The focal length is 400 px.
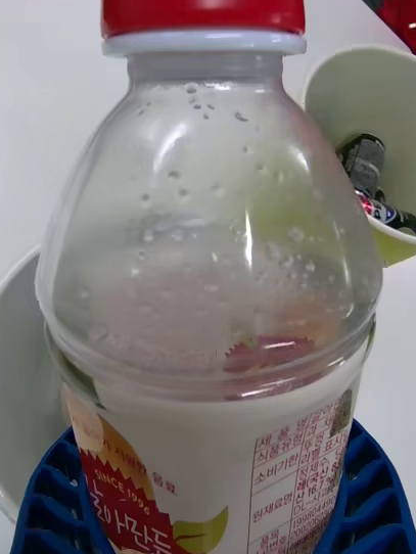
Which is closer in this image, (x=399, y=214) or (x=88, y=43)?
(x=399, y=214)

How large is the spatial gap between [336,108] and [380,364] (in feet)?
1.060

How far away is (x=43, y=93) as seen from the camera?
55.1 centimetres

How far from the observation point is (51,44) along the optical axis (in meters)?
0.583

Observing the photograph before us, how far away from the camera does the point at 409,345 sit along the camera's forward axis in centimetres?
54.1

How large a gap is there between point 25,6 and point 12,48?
8.5 centimetres

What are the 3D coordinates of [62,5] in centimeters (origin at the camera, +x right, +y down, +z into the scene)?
(-21.8, -40.8, 61.4)

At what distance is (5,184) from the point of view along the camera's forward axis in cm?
49.6

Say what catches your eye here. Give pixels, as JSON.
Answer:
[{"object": "bottle", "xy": [211, 295]}]

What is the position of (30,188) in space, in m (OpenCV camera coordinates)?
(-0.218, -0.108, 0.500)

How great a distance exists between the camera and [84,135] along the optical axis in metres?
0.538

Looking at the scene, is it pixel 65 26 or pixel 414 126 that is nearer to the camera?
pixel 414 126

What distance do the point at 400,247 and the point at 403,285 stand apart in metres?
0.281

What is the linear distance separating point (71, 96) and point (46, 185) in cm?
14.4

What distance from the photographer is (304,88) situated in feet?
1.086

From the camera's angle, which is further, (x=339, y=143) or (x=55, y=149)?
(x=55, y=149)

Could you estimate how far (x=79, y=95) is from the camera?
22.08 inches

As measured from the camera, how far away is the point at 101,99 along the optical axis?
566 mm
